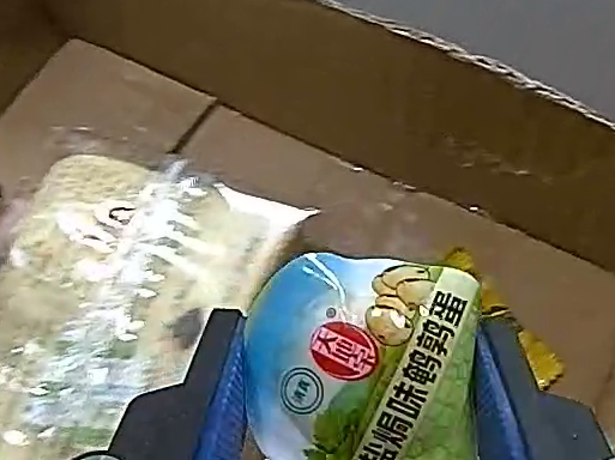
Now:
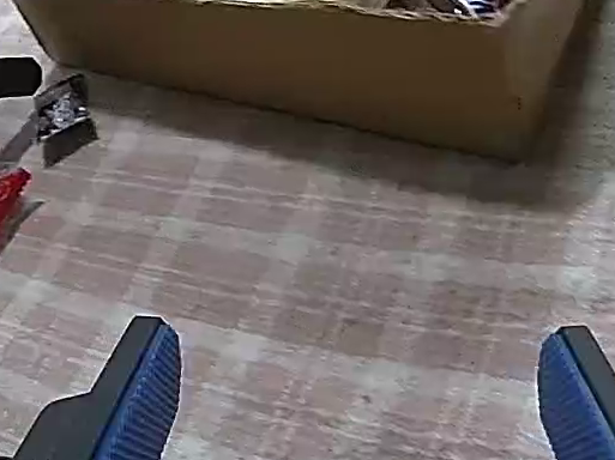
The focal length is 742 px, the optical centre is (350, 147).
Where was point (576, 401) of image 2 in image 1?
on the gripper
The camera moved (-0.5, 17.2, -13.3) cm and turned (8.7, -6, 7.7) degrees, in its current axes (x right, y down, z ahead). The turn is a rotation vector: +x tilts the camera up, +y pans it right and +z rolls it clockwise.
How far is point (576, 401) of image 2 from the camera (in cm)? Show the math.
In image 1: it moves with the camera, so can't triangulate
Depth by eye ≈ 9.4 cm
